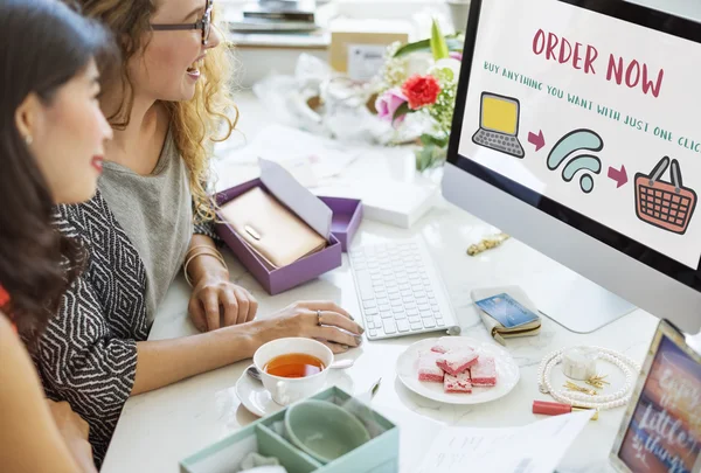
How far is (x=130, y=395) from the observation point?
1.17 m

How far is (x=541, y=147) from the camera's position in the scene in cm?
131

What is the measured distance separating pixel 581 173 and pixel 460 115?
271mm

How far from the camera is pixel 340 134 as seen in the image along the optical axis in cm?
206

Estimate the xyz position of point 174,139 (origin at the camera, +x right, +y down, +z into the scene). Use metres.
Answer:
(-0.33, -0.18, 1.54)

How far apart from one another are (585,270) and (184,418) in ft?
2.11

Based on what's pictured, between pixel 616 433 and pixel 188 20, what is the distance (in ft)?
2.96

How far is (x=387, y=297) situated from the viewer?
1392 mm

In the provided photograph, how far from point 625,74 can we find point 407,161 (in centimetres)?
85

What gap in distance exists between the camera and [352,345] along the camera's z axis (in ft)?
4.13

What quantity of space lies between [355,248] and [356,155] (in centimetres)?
49

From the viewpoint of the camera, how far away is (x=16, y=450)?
0.85 meters

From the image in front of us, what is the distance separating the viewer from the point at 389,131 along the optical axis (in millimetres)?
2055

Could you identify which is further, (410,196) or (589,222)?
(410,196)

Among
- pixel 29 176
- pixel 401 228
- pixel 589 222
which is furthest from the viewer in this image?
pixel 401 228

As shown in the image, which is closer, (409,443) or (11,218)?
(11,218)

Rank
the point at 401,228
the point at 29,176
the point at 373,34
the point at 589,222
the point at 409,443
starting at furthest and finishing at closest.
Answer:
1. the point at 373,34
2. the point at 401,228
3. the point at 589,222
4. the point at 409,443
5. the point at 29,176

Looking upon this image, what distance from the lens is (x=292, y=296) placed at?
143 cm

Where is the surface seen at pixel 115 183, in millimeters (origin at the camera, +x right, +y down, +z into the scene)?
(-387, -86, 1351)

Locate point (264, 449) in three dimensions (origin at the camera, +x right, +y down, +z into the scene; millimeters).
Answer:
(-94, 232, 896)

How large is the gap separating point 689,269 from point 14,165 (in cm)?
86

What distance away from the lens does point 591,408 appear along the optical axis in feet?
3.69

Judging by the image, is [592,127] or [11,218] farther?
[592,127]
